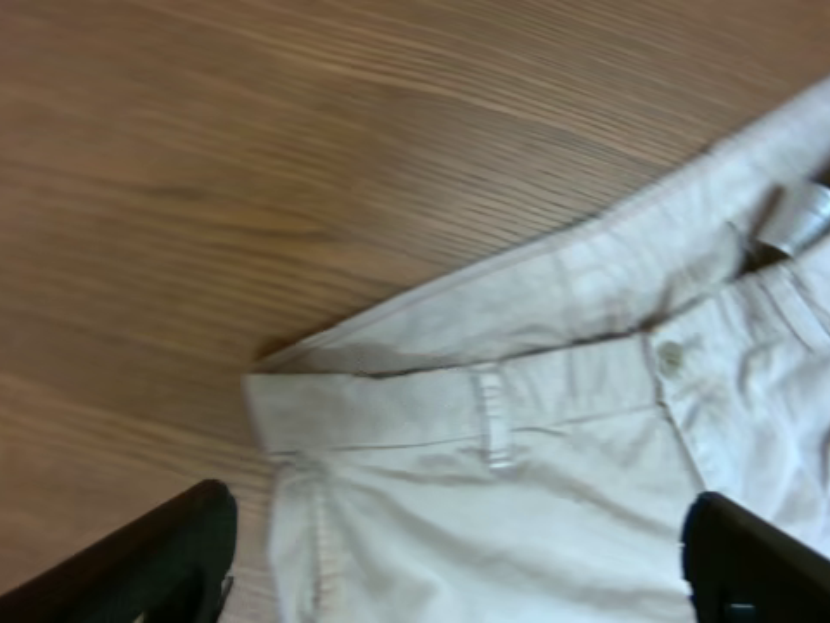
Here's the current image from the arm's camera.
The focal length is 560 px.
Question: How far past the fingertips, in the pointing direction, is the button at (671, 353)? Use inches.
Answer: roughly 8.0 in

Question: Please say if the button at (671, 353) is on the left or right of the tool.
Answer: right

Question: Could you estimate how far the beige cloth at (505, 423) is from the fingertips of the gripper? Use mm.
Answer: roughly 218 mm

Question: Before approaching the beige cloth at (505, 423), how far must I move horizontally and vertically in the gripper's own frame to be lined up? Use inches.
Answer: 0.9 in right, 4.7 in down

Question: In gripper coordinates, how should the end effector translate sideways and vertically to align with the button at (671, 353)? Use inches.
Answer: 4.6 in right, 3.4 in down

